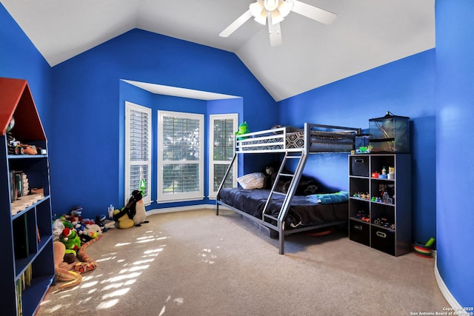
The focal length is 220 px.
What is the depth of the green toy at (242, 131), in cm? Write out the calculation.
Endpoints: (242, 122), (242, 139)
True size ≈ 33.3 cm
Size in pixels = 139 - 122 = 17 px
Distance from the camera = focal length * true size / size in pixels = 220 * 33.3 / 17 = 430.9 cm
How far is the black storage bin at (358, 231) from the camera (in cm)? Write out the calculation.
Endpoints: (350, 220), (369, 246)
True size ≈ 42.1 cm
Size in pixels = sqrt((369 - 350)^2 + (246 - 220)^2) = 32 px
Distance from the camera = focal length * true size / size in pixels = 220 * 42.1 / 32 = 289.4 cm
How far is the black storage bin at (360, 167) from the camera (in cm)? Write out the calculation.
Endpoints: (359, 156), (359, 176)
True size ≈ 27.3 cm
Size in pixels = 176 - 156 = 20 px
Distance from the camera = focal length * true size / size in pixels = 220 * 27.3 / 20 = 300.3 cm
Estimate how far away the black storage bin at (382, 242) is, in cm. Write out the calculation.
Endpoints: (371, 226), (394, 255)
True size ≈ 43.0 cm
Size in pixels = sqrt((394 - 371)^2 + (255 - 226)^2) = 37 px
Distance from the camera = focal length * true size / size in pixels = 220 * 43.0 / 37 = 255.7 cm
